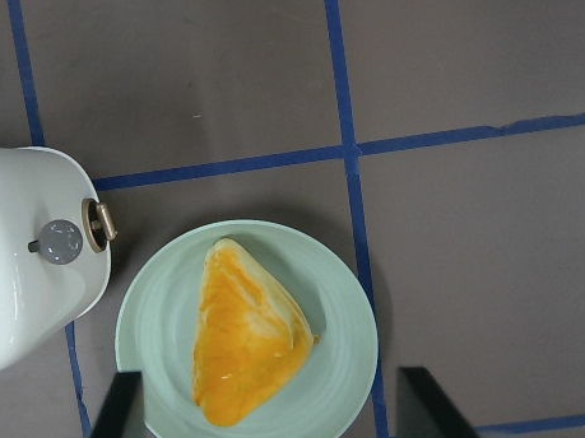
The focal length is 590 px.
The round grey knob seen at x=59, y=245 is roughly 2.4 cm across.
